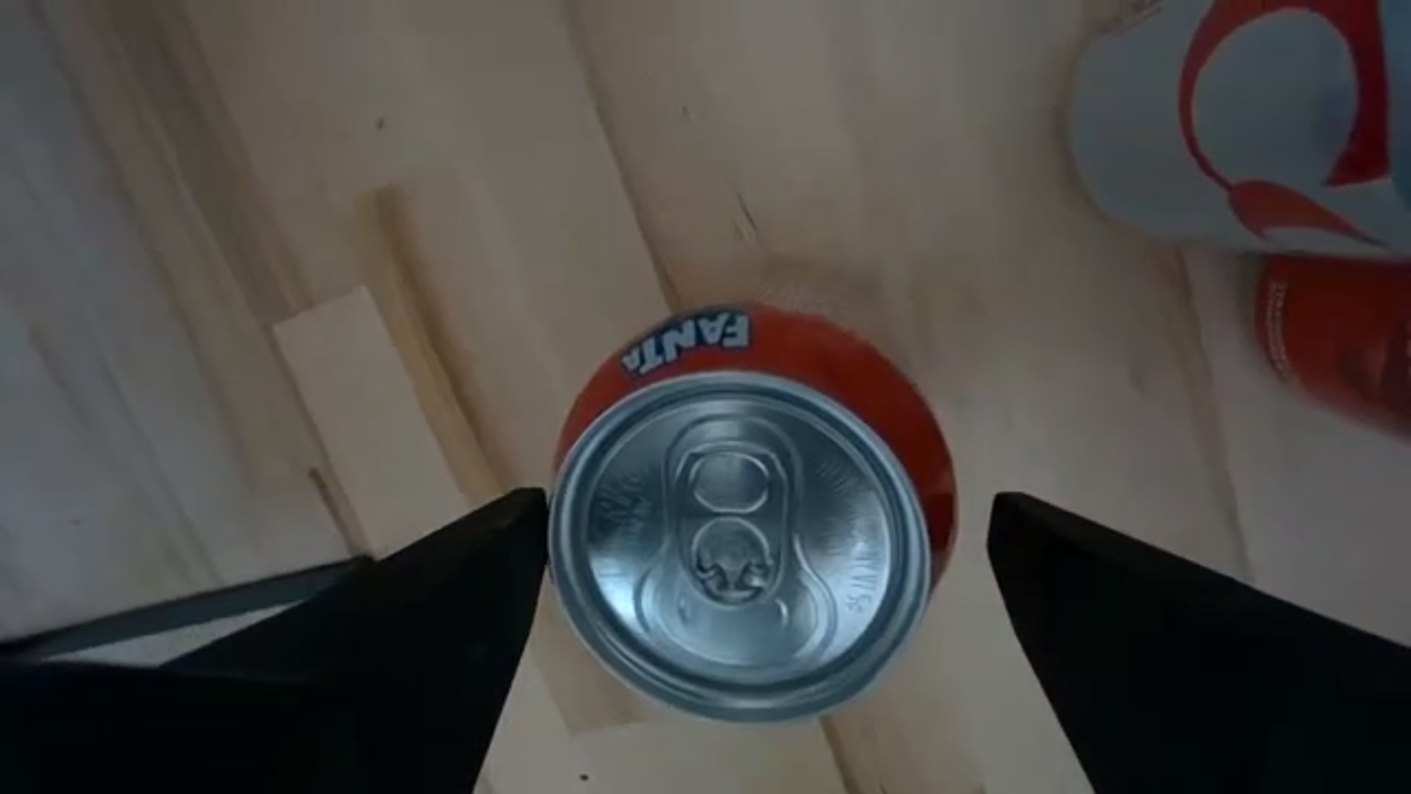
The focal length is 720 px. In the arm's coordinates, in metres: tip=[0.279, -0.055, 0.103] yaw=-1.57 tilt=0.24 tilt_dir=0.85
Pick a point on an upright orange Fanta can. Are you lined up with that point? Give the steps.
Upright orange Fanta can: at (750, 530)
Where the gripper would land: (776, 528)
Gap right in the picture ~ -0.002 m
Gap up in the picture ~ 0.004 m
Picture right, in the arm's axes = (cos(yaw), sin(yaw)) = (cos(-1.57), sin(-1.57)) = (0.001, -1.000)
Picture up, in the arm's axes = (-sin(yaw), cos(yaw)) = (1.000, 0.001)
Move = gap right * picture right + gap up * picture up = -0.002 * (0.001, -1.000) + 0.004 * (1.000, 0.001) = (0.004, 0.002) m
Goal = tip + move = (0.279, -0.055) + (0.004, 0.002) = (0.283, -0.053) m
Length of the move = sqrt(0.004**2 + 0.002**2) = 0.004 m
Lined up (within 0.02 m)? 0.004 < 0.02, so yes
